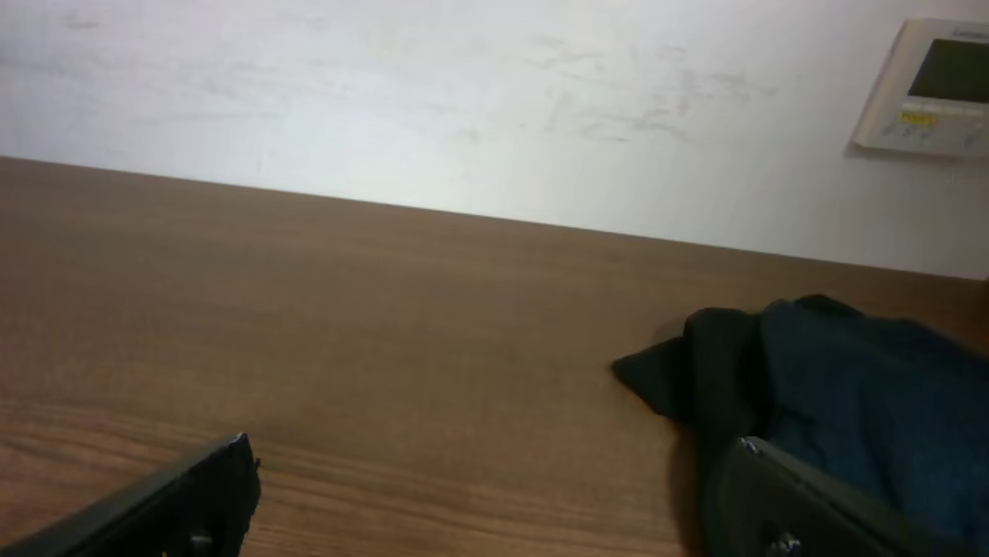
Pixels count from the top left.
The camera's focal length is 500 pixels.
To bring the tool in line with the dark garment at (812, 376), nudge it right.
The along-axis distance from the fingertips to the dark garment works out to 0.183 m.
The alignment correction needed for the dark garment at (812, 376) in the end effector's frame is 0.197 m right and 0.112 m down.
